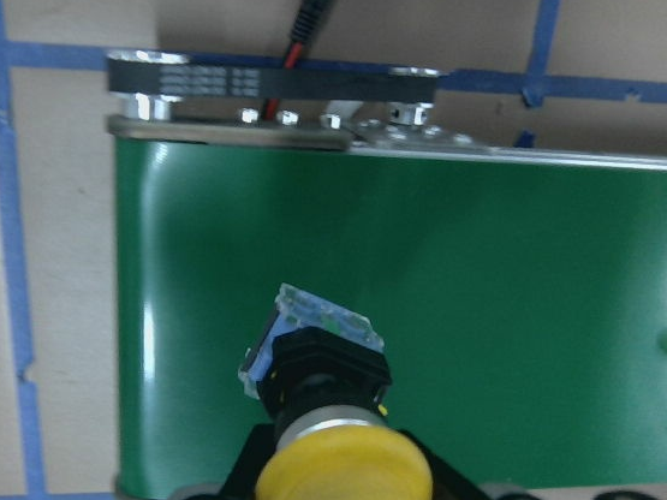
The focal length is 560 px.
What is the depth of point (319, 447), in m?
0.113
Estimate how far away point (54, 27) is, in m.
0.228
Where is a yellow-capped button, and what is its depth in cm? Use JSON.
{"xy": [345, 483], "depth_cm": 11.3}
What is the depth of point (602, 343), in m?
0.234
